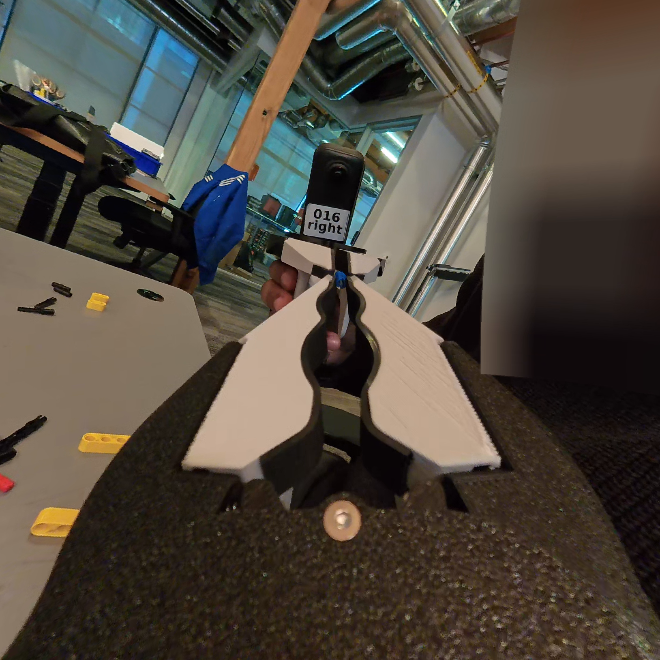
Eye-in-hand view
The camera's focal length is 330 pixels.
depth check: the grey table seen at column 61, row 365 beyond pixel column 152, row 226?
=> no
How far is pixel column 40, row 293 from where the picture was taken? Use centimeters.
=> That's 33.1 centimeters.
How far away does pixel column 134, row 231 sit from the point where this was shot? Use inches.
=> Around 76.4 inches.
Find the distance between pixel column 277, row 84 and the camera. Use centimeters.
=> It's 237.7 centimeters away.
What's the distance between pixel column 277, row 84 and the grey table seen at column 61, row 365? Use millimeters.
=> About 2843 millimeters apart.
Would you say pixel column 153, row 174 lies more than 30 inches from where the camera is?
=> yes
